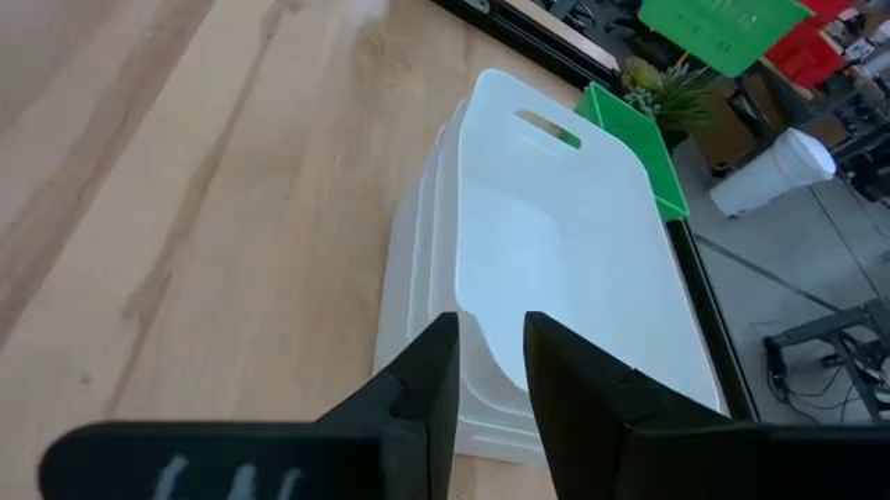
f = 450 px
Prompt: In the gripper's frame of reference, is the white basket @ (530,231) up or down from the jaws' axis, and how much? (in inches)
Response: Move the gripper 2.0 in down.

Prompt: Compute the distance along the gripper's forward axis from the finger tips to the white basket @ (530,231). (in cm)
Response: That'd be 23.6 cm.

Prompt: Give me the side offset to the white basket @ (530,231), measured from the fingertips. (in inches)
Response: It comes to 2.1 in right.

